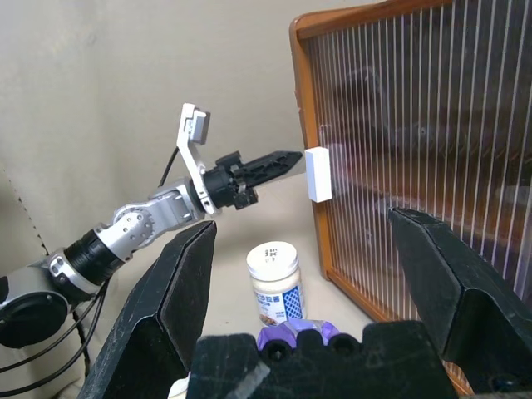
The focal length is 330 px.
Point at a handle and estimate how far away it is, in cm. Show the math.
Pixel: (318, 174)
Endpoints: (316, 147), (320, 202)
Size in pixels = sqrt((320 - 316)^2 + (202 - 147)^2) = 55 px
Physical size: about 6.3 cm
Distance from the camera = focal length * physical size / size in pixels = 330 * 6.3 / 55 = 37.8 cm
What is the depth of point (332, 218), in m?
0.389
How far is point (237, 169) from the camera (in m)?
0.388
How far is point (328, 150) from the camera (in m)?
0.360
